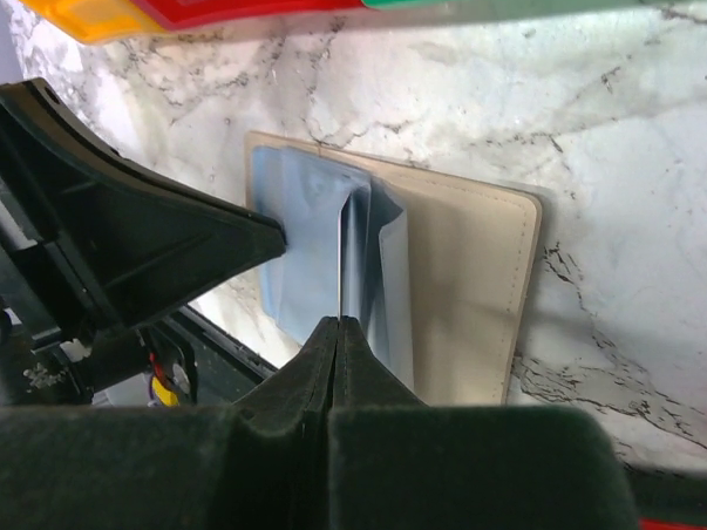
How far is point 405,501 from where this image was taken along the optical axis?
0.097ft

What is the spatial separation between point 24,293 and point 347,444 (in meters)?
0.18

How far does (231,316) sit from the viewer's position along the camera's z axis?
1.051ft

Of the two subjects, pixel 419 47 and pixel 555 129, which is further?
pixel 419 47

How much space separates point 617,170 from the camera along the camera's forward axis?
12.1cm

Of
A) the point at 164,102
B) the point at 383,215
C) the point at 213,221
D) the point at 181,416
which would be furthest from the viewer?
the point at 164,102

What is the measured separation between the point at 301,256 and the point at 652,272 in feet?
0.47

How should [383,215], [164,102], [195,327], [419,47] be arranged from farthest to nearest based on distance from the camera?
[195,327], [164,102], [383,215], [419,47]

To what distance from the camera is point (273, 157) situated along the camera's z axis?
21.9 cm

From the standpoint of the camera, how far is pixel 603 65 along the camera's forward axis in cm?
11.6

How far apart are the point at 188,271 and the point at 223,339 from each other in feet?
0.53

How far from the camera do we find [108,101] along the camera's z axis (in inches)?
14.33

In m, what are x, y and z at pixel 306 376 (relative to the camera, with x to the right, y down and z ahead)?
(-0.010, 0.023, 0.094)

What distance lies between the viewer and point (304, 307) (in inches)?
9.08

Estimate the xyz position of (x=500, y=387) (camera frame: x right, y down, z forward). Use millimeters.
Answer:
(53, 45, 166)

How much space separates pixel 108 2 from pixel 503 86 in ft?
0.61

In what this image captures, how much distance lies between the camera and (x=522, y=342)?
159 mm

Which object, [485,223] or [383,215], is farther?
[383,215]

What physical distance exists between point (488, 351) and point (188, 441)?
0.492ft

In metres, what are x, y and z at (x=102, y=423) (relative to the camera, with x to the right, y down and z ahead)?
(-0.018, 0.012, 0.033)

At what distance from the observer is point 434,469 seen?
31 millimetres

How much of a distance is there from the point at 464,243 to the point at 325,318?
5.8 cm
